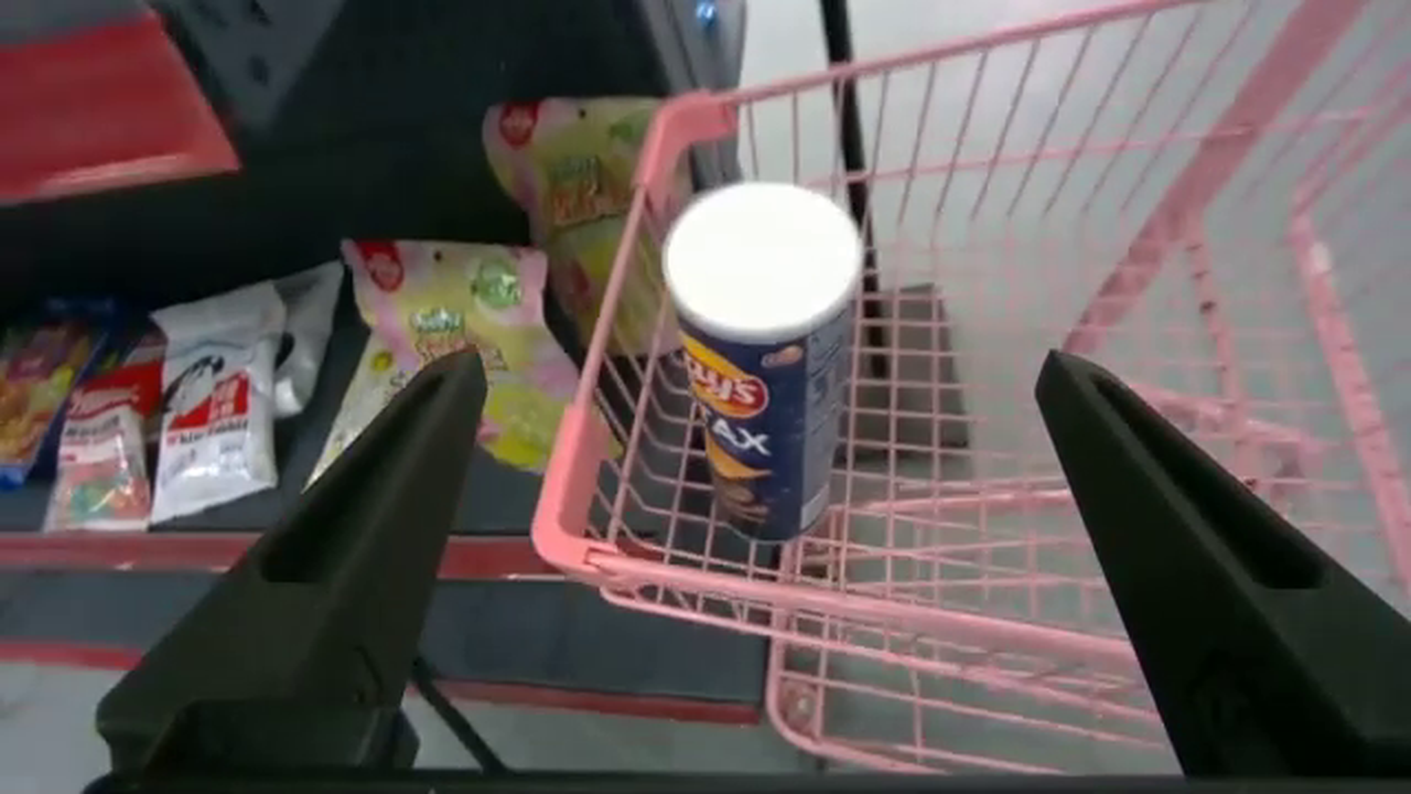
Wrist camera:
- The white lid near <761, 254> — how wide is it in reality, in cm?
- 6.7 centimetres
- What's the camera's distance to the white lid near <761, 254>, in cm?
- 24.9 centimetres
